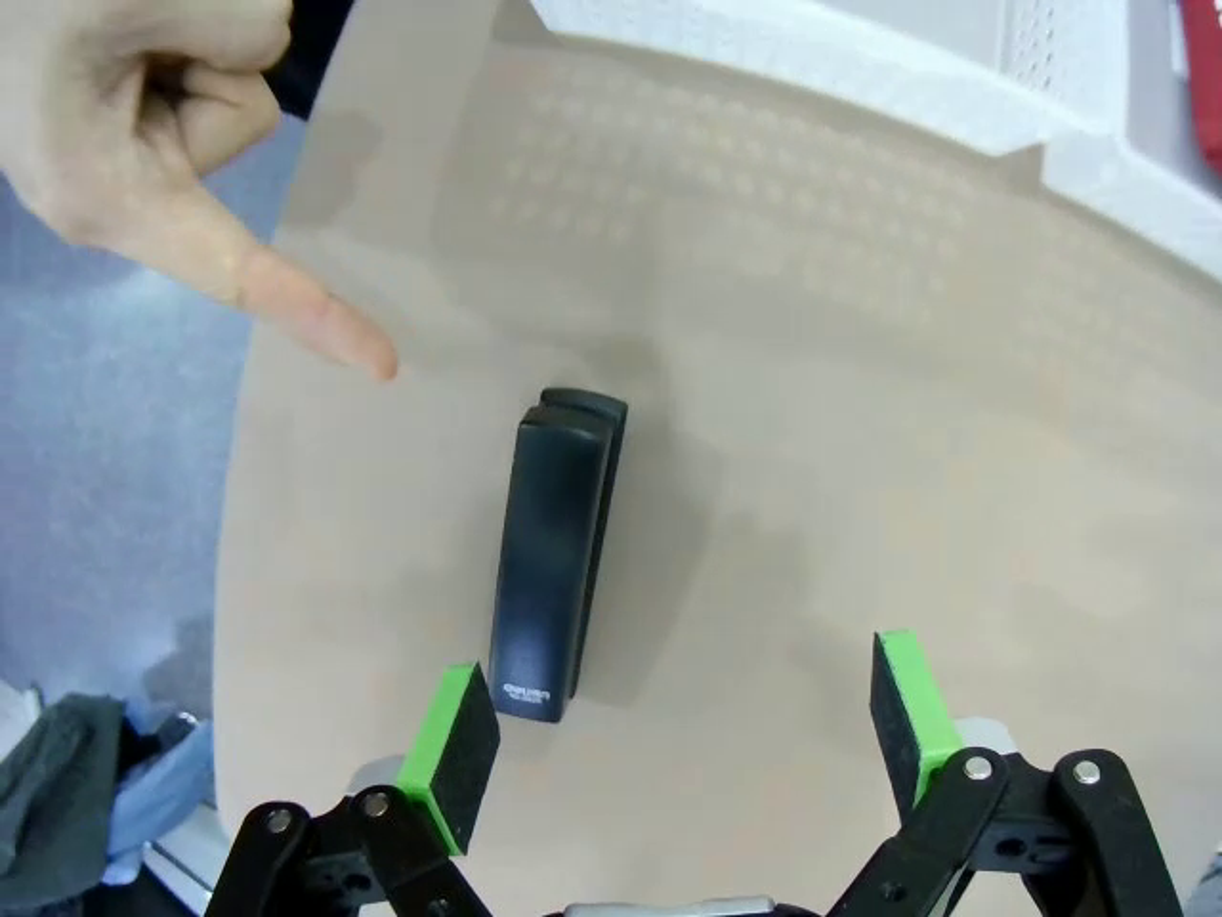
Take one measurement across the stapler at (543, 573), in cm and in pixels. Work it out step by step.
Actual size ≈ 12.1 cm
Edge pixels: (517, 717), (578, 391)
Size in pixels = √((578 - 517)² + (717 - 391)²) = 332 px
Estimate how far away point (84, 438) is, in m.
1.232
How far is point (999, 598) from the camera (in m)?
0.259
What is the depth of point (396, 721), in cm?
28.0
